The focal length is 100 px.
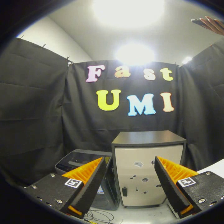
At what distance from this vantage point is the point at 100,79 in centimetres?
138.7

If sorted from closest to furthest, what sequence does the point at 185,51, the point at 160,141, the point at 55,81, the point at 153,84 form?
the point at 160,141, the point at 55,81, the point at 153,84, the point at 185,51

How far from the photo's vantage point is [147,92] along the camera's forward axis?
127.5 centimetres

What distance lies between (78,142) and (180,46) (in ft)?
11.669

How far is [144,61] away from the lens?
1409 millimetres

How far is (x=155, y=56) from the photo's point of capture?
102.22 inches

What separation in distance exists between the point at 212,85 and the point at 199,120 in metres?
0.520

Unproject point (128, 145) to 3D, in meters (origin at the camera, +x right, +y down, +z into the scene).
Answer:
(0.076, 0.184, 0.455)

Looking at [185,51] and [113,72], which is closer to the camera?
[113,72]

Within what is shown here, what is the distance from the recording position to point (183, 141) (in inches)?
15.76

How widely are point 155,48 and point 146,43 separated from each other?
13.66 inches

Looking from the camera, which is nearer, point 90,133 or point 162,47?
point 90,133

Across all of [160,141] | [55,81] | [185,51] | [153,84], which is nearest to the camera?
[160,141]

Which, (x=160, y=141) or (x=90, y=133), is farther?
(x=90, y=133)

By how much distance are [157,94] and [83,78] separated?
106.2cm

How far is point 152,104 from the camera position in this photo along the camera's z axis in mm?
1220

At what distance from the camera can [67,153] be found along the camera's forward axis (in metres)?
1.101

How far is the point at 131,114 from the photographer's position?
4.133 ft

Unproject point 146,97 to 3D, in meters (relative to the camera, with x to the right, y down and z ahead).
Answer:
(0.443, -0.224, 1.254)

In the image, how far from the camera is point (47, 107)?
976mm

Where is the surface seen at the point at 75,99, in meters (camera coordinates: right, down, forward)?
(-0.477, -0.192, 1.265)

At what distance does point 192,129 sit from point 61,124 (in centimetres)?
160.7

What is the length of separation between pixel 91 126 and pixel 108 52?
2.844 metres
